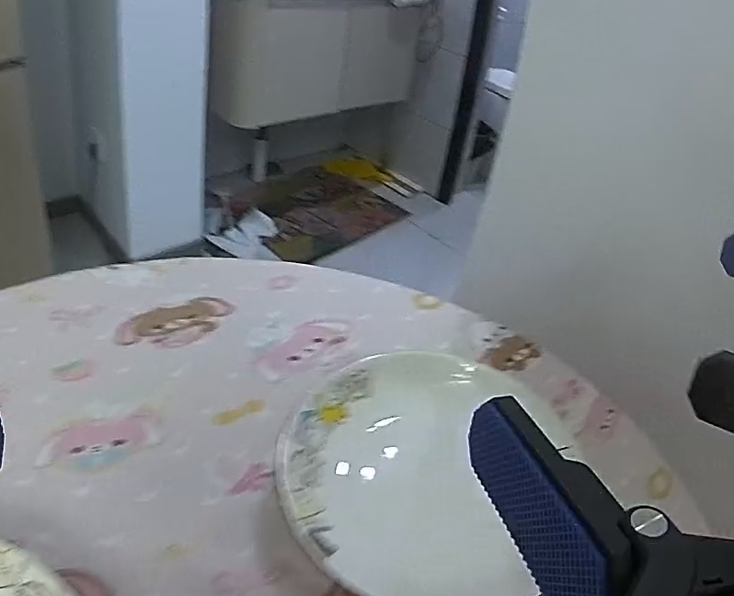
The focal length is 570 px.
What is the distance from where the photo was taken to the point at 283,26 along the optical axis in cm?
142.5

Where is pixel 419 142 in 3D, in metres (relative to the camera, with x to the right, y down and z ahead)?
(0.228, -0.619, 2.227)

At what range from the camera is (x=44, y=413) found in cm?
34.0

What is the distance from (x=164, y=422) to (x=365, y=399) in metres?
0.14

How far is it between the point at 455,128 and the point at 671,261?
177.0 centimetres

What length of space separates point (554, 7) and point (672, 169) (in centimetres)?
17.8

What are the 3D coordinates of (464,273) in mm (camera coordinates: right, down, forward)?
(114, -27, 656)

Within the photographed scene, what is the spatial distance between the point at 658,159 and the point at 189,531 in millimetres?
448

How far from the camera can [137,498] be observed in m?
0.31

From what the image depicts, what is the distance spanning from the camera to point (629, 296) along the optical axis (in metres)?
0.49

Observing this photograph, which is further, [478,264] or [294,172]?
[294,172]

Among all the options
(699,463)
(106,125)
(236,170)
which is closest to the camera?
(699,463)

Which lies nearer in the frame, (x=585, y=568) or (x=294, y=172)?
(x=585, y=568)

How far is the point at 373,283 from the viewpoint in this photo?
53.0 cm

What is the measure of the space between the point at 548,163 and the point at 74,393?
1.509 ft

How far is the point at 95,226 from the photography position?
1.71 meters

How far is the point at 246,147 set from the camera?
2.15 meters

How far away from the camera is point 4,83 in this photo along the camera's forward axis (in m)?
0.93

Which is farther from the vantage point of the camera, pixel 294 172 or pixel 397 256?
pixel 294 172

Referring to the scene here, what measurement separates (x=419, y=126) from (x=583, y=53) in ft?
5.92

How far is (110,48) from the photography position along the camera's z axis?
3.933 ft

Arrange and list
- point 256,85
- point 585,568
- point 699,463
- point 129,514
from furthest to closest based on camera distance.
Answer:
point 256,85 → point 699,463 → point 129,514 → point 585,568

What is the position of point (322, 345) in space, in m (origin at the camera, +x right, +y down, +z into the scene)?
(-0.035, 0.038, 0.453)
